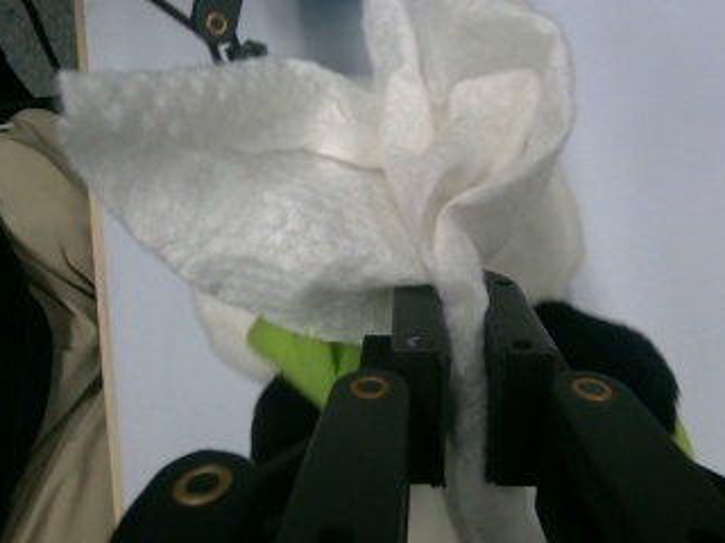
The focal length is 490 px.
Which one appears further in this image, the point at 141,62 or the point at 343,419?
the point at 141,62

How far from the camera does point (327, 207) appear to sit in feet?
0.333

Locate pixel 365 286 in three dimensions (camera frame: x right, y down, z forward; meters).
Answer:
(0.001, 0.003, 0.101)

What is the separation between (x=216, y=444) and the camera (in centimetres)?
22.8

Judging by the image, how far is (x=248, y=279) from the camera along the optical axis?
104mm

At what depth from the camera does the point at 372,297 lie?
0.351 ft

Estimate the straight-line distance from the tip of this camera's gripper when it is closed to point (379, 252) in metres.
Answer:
0.024

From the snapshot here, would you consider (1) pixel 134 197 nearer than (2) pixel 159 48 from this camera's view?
Yes

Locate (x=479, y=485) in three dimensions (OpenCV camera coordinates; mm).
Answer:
(20, 36, 82)

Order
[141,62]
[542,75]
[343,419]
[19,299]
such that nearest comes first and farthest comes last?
[343,419], [542,75], [141,62], [19,299]

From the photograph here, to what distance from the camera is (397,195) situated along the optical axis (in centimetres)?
9.7

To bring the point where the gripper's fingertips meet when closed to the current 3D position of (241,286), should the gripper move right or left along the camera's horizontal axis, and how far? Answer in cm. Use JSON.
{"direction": "left", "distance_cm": 4.3}

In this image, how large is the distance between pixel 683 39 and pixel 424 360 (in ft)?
0.966

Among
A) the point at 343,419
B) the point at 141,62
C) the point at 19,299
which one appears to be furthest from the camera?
the point at 19,299

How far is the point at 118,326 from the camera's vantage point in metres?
0.239

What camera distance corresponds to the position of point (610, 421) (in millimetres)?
60

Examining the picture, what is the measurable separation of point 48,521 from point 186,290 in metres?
0.212

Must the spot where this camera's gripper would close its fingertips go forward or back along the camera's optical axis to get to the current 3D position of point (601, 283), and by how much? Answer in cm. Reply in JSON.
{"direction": "forward", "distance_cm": 12.7}

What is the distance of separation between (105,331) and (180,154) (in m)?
0.175

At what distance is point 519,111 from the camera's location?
0.095m

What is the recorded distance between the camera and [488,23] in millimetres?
97

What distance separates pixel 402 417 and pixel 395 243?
0.134ft

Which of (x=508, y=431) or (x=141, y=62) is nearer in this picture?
(x=508, y=431)

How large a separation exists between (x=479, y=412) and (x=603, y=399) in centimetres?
2.4

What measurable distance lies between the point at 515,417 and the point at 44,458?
37.0 centimetres

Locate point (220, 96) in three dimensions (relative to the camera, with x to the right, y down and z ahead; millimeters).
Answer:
(-29, -37, 105)

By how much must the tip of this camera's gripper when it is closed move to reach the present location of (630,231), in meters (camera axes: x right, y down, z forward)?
(0.121, -0.027, 0.132)
